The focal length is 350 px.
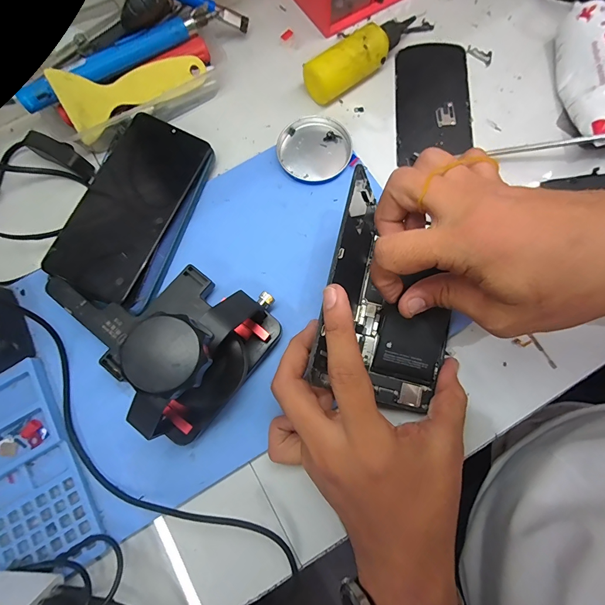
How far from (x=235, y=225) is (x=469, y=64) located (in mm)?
279

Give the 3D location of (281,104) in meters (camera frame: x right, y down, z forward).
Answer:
(-0.021, -0.193, 0.336)

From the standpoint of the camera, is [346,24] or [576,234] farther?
[346,24]

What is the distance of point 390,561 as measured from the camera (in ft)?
0.624

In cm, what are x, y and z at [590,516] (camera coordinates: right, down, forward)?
(19.6, 14.6, 23.5)

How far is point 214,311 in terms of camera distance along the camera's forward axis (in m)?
0.207

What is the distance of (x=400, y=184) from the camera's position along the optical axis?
208 mm

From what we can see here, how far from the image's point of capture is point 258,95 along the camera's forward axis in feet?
1.117

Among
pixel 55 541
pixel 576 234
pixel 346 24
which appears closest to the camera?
pixel 576 234

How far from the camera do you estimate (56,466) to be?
0.822 ft

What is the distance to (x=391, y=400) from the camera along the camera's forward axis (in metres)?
0.251

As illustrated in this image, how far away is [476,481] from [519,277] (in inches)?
14.41

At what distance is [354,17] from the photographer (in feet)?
1.157

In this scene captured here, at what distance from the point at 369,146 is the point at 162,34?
0.206m

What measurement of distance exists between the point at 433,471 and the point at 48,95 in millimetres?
407

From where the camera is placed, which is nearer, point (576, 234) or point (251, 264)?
point (576, 234)

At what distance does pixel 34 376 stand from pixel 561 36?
1.775ft

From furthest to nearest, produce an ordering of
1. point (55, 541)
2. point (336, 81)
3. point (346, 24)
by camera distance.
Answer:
point (346, 24) → point (336, 81) → point (55, 541)

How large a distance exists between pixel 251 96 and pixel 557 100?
28.7 cm

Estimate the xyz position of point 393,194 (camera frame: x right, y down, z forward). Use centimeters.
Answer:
(5.6, -6.7, 21.2)

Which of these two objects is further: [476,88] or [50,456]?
[476,88]

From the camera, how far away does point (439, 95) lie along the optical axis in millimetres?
324

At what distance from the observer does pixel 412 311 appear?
0.726 feet
